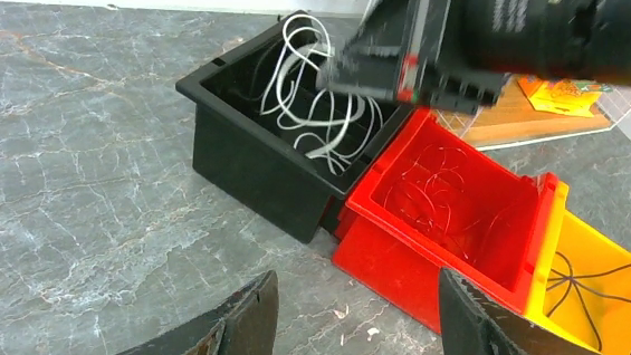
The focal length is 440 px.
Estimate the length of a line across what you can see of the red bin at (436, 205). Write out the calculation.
Actual size ≈ 12.0 cm
Opposite edges: (359, 184), (533, 272)
Apparent size = √((533 - 359)² + (272 - 184)²) = 195 px
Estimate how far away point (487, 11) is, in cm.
18.2
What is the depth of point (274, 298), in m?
0.140
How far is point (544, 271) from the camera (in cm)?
27.4
